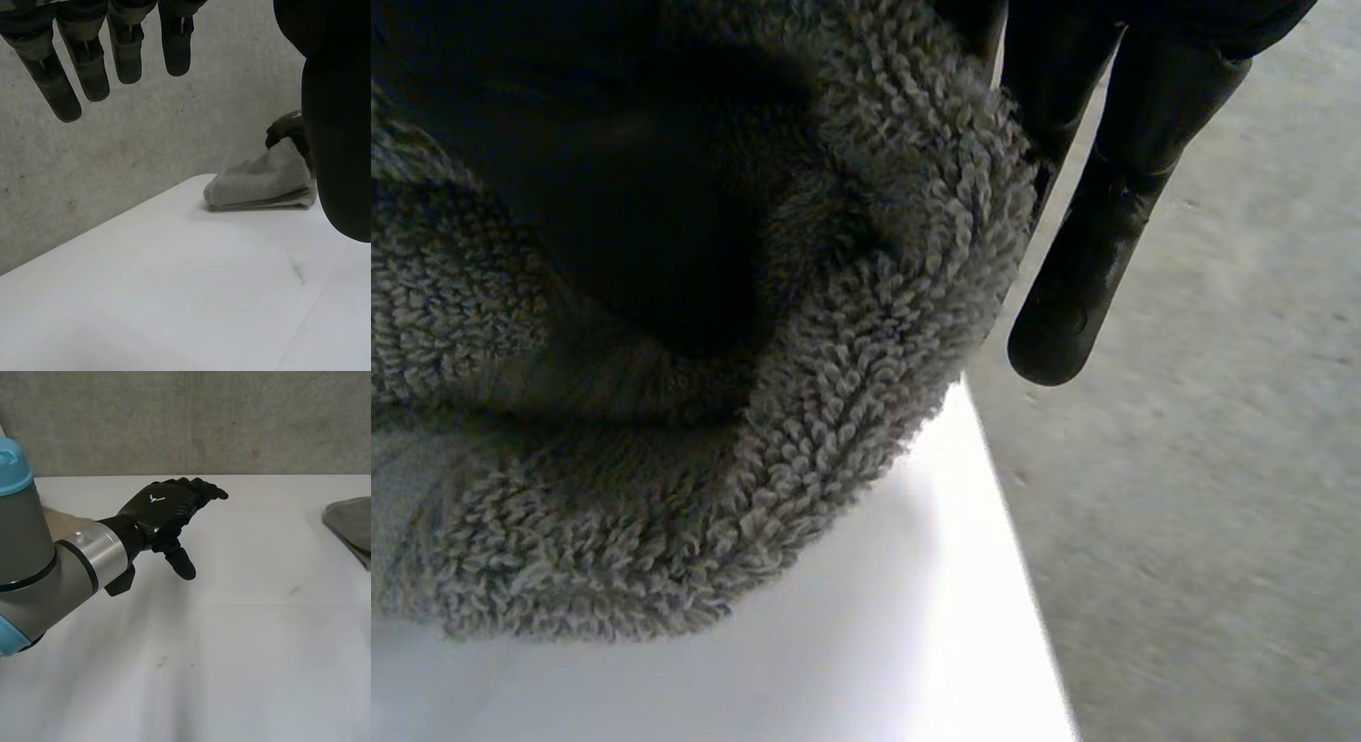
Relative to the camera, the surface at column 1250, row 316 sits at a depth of 19.4 in.
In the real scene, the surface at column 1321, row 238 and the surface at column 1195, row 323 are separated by 4.3 in, point to point.
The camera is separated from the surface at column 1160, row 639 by 24.4 in.
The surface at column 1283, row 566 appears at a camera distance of 22.8 in.
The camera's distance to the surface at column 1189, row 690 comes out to 25.2 in.
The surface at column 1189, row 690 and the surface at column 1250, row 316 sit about 16.3 in from each other.
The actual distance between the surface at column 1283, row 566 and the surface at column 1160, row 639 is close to 5.4 in.
